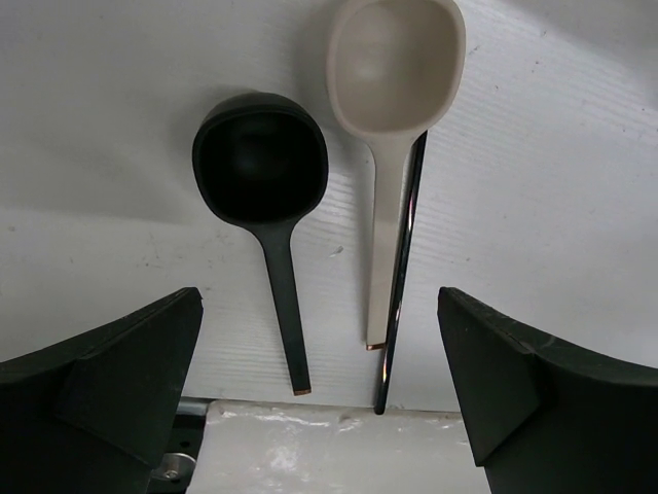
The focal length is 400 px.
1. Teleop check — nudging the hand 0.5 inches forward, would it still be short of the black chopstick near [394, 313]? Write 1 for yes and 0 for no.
1
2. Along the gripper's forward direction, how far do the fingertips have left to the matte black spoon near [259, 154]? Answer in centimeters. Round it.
3
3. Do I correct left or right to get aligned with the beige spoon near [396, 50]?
right
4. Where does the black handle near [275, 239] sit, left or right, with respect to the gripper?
left
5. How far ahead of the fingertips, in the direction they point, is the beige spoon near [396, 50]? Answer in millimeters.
61
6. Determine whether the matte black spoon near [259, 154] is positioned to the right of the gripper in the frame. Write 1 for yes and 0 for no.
0
